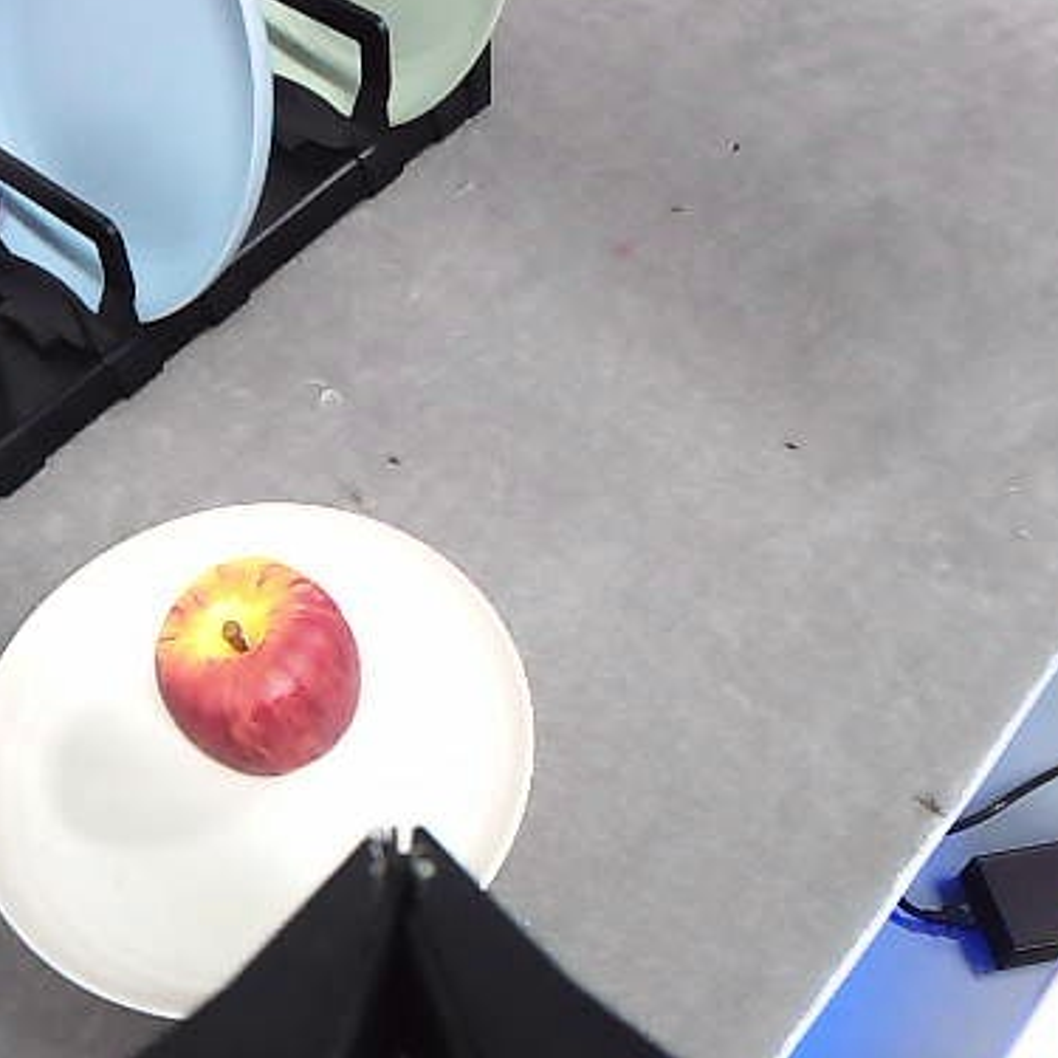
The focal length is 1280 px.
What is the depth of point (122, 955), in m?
0.44
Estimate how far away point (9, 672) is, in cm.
48.6
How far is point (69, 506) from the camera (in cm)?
54.8
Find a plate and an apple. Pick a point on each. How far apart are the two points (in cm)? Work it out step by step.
Plate: at (136, 861), depth ≈ 46.0 cm
Apple: at (255, 658), depth ≈ 45.0 cm
Difference across the image ≈ 8.5 cm
Depth difference = 46.0 - 45.0 = 1.0 cm
Total distance = √(difference across the image² + depth difference²) = √(8.5² + 1.0²) = 8.6 cm
